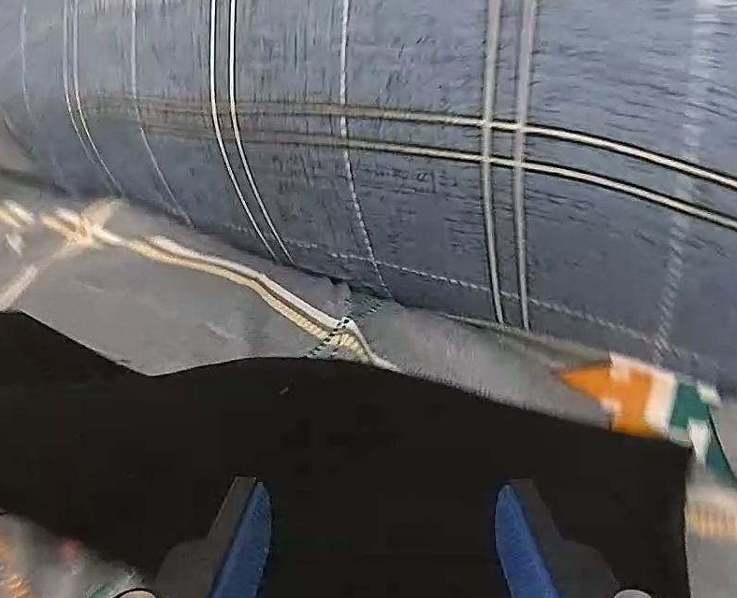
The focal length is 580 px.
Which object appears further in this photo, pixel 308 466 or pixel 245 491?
pixel 308 466

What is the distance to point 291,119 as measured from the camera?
30.4cm

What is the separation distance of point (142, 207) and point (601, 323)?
0.987 feet

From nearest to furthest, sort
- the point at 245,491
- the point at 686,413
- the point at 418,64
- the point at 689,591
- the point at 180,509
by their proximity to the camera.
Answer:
1. the point at 245,491
2. the point at 689,591
3. the point at 180,509
4. the point at 686,413
5. the point at 418,64

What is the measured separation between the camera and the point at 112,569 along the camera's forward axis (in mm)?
177

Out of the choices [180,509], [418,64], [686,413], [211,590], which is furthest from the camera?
[418,64]

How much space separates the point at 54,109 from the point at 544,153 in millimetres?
385

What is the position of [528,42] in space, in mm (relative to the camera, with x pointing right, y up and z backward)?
(68, 112, -225)

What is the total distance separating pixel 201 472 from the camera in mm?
207

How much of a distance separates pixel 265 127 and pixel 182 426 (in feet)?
0.58

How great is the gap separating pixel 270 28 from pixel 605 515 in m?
0.28

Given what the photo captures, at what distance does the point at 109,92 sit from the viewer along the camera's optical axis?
1.201ft

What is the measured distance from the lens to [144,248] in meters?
0.34

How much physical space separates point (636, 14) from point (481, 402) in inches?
6.85

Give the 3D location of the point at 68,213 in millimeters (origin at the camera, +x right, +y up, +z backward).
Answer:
(-220, 66, -382)

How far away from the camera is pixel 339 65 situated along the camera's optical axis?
10.82 inches

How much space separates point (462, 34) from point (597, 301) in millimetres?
141

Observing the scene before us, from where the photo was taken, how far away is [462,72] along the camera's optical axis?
9.67 inches

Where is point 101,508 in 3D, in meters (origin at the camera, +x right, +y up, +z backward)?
(-0.104, -0.079, -0.195)

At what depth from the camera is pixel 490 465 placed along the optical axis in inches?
7.96

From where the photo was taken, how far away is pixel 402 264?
312 mm

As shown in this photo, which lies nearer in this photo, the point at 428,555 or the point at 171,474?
the point at 428,555

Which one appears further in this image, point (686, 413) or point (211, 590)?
point (686, 413)
